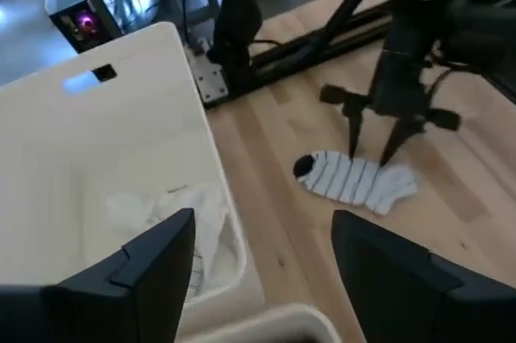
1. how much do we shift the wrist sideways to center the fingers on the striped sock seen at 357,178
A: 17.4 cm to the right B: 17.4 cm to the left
A
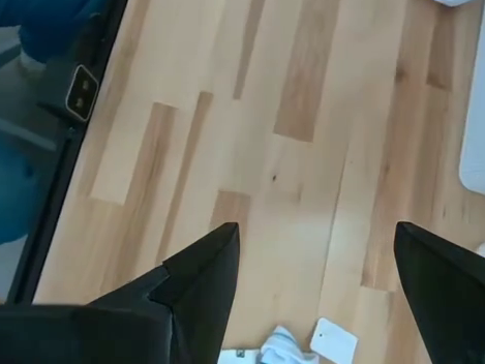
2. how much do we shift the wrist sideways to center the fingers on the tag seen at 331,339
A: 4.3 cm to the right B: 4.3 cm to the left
A
